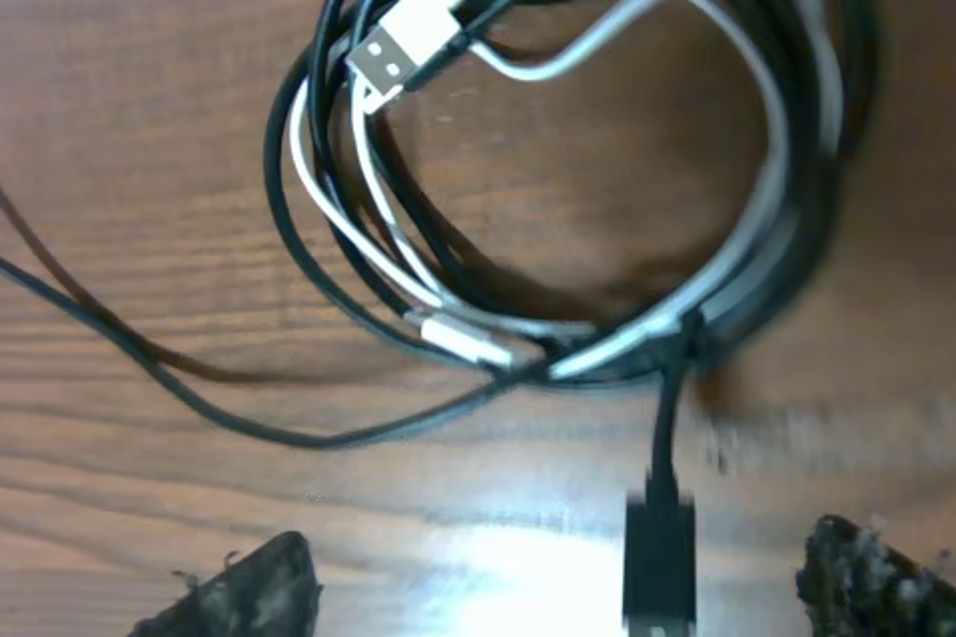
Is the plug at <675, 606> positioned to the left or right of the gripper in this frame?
Right for the plug at <675, 606>.
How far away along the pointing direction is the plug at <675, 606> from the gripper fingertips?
0.026 m from the fingertips.
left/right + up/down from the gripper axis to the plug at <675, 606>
Go 0.027 m to the right and 0.028 m down.
